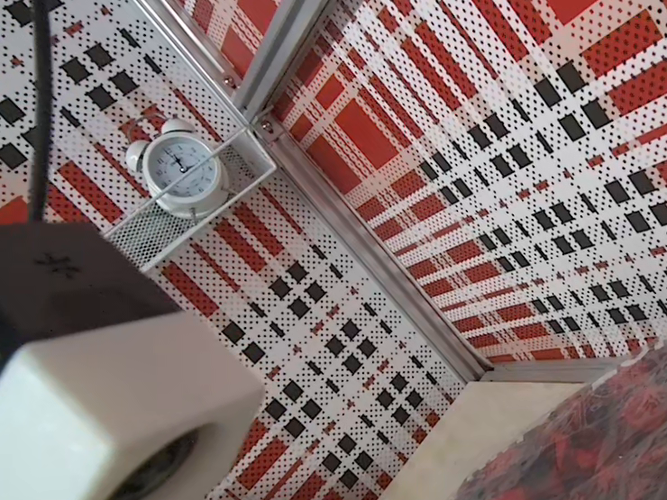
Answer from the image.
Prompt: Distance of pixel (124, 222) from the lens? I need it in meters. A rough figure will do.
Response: 0.80 meters, roughly.

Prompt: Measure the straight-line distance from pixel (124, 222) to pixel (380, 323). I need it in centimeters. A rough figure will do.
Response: Best guess: 33 centimeters.

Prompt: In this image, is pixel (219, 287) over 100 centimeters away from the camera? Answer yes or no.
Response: No.

